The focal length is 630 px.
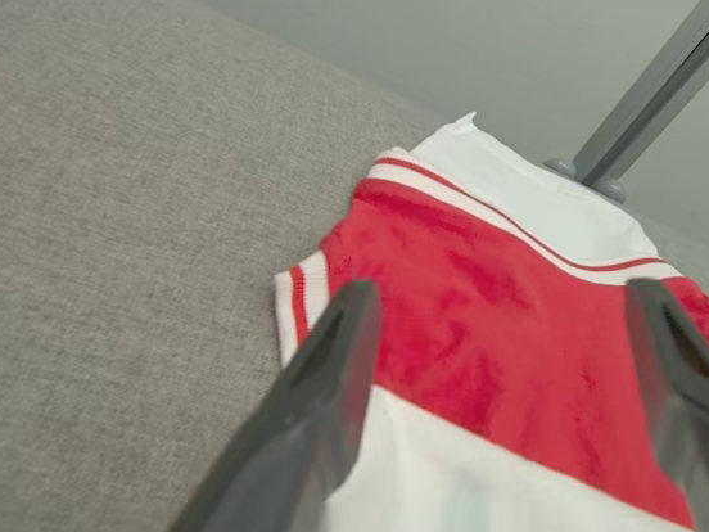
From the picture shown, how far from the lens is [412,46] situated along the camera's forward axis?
57.0 centimetres

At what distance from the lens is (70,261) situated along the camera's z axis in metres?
0.177

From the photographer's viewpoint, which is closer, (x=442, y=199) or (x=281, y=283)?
(x=281, y=283)

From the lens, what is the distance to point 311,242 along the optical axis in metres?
0.213

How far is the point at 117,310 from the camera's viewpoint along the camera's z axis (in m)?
0.172

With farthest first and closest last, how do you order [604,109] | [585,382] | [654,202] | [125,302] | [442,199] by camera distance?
1. [654,202]
2. [604,109]
3. [442,199]
4. [585,382]
5. [125,302]

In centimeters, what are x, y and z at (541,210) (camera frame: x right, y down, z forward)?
(8.7, -2.6, 28.7)

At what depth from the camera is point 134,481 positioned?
0.146 meters

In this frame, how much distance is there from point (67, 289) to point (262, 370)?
0.049m

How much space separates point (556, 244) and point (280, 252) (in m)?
0.122

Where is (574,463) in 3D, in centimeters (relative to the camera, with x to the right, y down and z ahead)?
(6.5, 6.0, 18.0)

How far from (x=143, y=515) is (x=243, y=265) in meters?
0.075

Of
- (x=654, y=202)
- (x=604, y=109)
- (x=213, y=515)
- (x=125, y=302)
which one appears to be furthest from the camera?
(x=654, y=202)

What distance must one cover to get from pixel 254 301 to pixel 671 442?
0.433ft

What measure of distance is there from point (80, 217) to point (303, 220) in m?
0.063

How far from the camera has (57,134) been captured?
205 millimetres

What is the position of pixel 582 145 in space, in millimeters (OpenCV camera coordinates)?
(233, -125, 620)

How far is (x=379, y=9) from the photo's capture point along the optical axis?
55.1 cm

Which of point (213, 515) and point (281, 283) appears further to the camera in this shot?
point (281, 283)

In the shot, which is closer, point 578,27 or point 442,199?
point 442,199

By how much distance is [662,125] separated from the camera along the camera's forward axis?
59.7cm

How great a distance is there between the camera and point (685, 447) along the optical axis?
0.237ft

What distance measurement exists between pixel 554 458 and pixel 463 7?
0.458m
